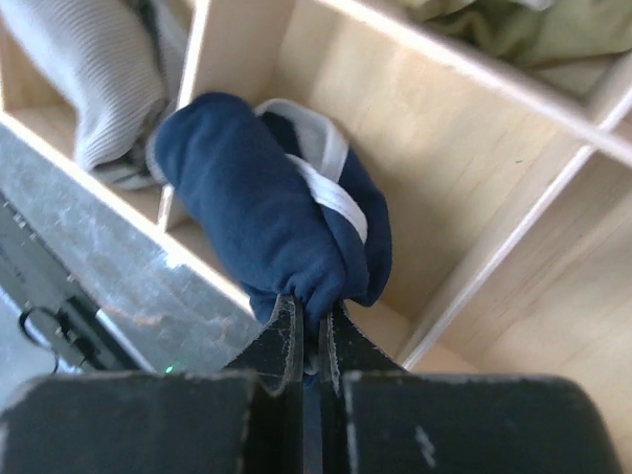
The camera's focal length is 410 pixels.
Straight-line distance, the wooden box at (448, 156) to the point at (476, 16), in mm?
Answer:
47 millimeters
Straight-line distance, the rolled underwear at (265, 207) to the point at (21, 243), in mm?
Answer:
321 millimeters
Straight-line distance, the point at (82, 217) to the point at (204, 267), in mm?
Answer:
173 millimeters
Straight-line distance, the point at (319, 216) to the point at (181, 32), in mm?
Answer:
106 millimeters
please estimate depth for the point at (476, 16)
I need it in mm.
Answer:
116 millimeters
